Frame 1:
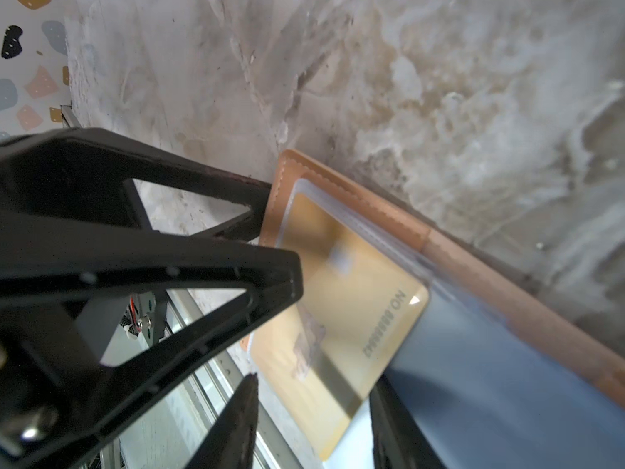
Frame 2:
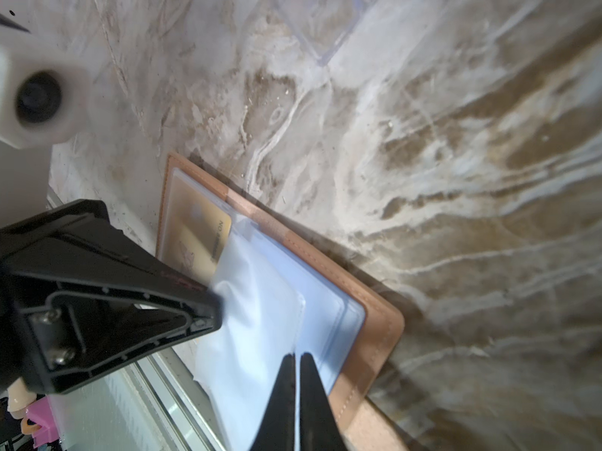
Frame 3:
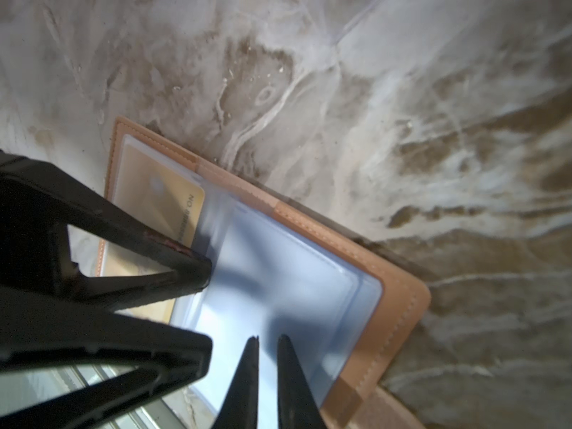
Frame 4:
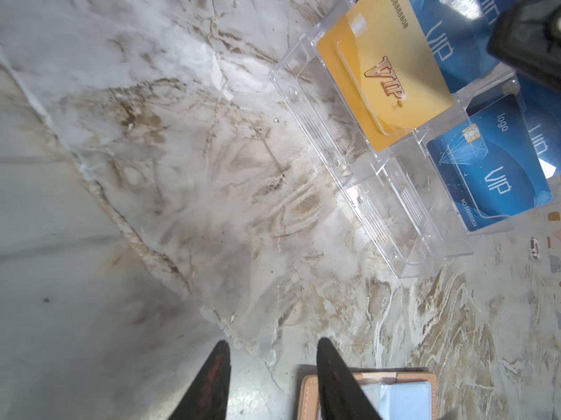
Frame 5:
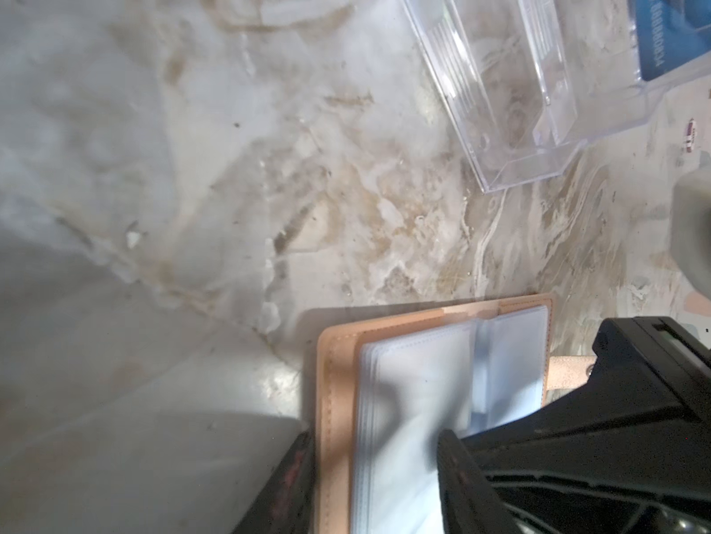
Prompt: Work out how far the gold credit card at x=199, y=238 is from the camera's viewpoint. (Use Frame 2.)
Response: around 15.7 cm

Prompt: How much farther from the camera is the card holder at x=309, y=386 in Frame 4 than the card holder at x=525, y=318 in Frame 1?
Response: 8.2 cm

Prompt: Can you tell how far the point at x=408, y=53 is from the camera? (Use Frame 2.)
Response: around 8.2 cm

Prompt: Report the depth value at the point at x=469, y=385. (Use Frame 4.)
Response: around 26.2 cm

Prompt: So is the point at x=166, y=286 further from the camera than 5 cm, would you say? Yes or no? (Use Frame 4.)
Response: yes

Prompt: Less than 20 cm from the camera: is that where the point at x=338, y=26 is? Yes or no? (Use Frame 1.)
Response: yes

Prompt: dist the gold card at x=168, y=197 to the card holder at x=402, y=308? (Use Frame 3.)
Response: around 10.8 cm

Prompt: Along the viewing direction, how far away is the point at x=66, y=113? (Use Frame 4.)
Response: around 10.7 cm

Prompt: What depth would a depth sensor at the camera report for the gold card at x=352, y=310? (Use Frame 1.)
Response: around 9.2 cm

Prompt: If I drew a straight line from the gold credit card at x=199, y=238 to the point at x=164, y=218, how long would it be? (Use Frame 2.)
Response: around 4.5 cm

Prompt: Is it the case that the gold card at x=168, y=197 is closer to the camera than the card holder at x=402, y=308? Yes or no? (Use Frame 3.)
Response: no

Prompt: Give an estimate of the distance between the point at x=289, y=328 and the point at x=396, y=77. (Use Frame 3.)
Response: around 9.1 cm

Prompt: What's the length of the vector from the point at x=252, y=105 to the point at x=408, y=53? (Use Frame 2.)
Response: around 7.3 cm

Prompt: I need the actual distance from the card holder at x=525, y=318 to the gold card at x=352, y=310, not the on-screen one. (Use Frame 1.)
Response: around 4.6 cm

